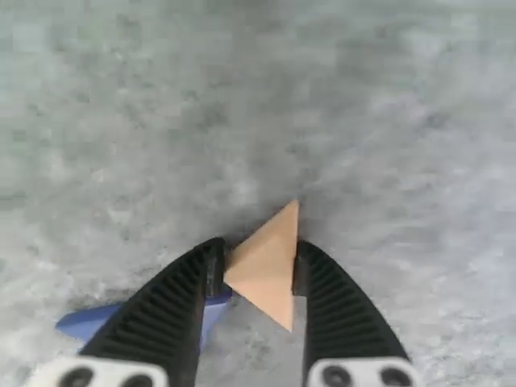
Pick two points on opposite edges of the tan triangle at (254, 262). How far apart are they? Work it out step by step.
Real size ≈ 2.2 cm
Edges: (225, 261), (293, 265)
Size in pixels = √((293 - 225)² + (265 - 261)²) = 68 px
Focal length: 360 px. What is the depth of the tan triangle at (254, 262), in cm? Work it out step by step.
Distance = focal length · real size / size in pixels = 360 · 2.2 / 68 = 11.6 cm
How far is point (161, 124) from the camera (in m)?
0.10
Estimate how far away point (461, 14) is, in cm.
9.1
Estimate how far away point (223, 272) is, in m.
0.11
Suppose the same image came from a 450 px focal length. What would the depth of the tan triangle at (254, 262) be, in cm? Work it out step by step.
Distance = focal length · real size / size in pixels = 450 · 2.2 / 68 = 14.6 cm
